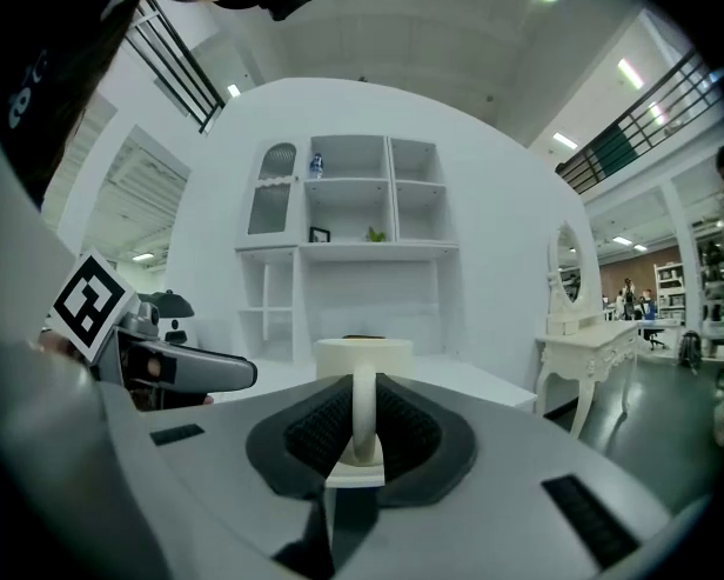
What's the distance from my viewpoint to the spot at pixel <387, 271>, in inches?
37.6

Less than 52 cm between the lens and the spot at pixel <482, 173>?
no

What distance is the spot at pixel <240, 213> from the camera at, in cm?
68.4

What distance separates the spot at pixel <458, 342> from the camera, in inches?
28.6

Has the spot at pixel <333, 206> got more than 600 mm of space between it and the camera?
yes

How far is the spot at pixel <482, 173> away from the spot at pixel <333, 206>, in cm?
106.0

